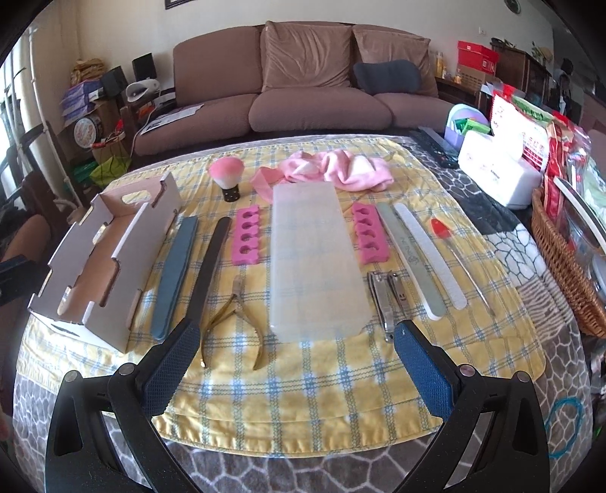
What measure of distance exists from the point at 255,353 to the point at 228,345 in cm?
2.7

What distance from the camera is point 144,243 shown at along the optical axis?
0.24 meters

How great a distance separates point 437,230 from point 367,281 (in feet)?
0.45

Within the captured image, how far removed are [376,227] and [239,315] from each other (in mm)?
186

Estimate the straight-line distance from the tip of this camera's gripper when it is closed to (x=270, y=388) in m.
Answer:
0.08

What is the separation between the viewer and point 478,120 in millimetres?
367

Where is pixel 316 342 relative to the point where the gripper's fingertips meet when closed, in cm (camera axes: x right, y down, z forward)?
(1.5, 4.0, 5.9)

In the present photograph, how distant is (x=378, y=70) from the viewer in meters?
0.98

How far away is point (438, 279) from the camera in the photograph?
0.22 meters

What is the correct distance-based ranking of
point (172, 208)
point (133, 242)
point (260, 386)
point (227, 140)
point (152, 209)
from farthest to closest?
1. point (227, 140)
2. point (172, 208)
3. point (152, 209)
4. point (133, 242)
5. point (260, 386)

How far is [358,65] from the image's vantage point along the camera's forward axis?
3.275ft

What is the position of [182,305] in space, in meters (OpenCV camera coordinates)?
(-0.120, 0.055, 0.218)

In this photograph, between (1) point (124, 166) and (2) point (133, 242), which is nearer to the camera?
(2) point (133, 242)

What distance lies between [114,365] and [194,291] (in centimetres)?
12.9

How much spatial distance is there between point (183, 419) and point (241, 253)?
0.19 m

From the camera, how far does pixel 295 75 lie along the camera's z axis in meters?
1.06

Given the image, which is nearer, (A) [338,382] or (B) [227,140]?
(A) [338,382]

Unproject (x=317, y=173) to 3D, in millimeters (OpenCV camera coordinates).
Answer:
(31, -118, 336)

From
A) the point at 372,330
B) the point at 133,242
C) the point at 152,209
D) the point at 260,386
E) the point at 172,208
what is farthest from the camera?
the point at 172,208

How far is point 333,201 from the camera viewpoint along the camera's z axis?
25.8 centimetres

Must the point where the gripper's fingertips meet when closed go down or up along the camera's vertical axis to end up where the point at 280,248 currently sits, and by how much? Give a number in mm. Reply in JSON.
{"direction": "up", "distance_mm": 40}

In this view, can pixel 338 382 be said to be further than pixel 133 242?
No

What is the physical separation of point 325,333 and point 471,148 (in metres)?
0.45

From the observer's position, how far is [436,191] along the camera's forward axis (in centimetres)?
32.9

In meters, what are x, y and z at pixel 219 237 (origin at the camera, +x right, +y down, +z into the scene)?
(-0.098, -0.018, 0.279)

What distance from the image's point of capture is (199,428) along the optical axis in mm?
135

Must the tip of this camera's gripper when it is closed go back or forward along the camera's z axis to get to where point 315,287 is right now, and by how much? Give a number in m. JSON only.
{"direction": "forward", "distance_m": 0.056}
